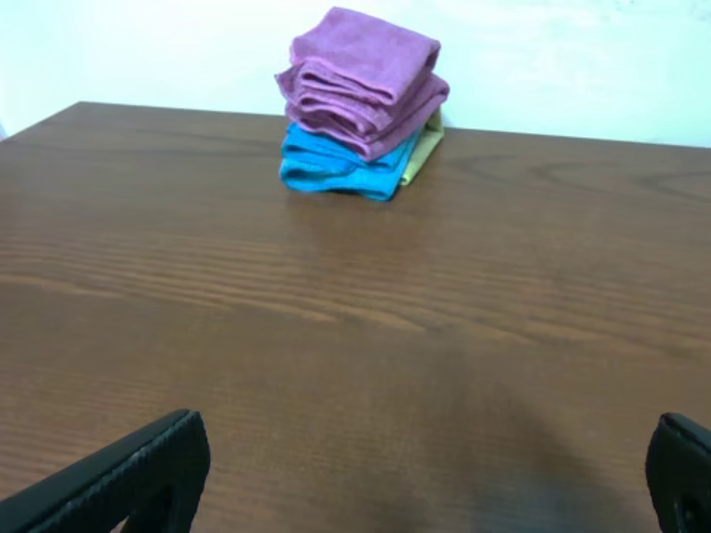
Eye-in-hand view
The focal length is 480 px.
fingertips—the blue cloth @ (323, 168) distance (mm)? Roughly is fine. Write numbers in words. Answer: three hundred ninety millimetres
